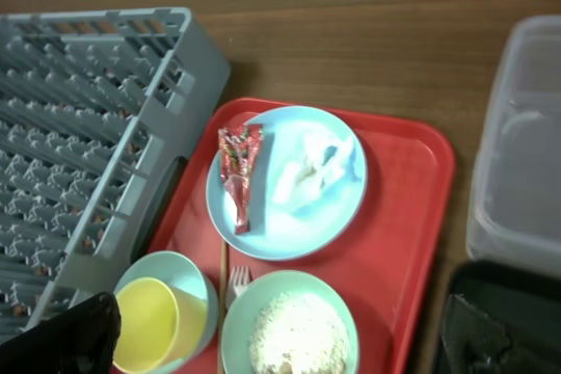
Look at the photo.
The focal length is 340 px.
**Measure how far the red wrapper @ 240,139 is from the gripper's fingertips.**
The red wrapper is 33.1 cm away.

**The distance from the gripper fingertips to the pale blue-green bowl @ 287,281 is what?**
The gap is 22.4 cm.

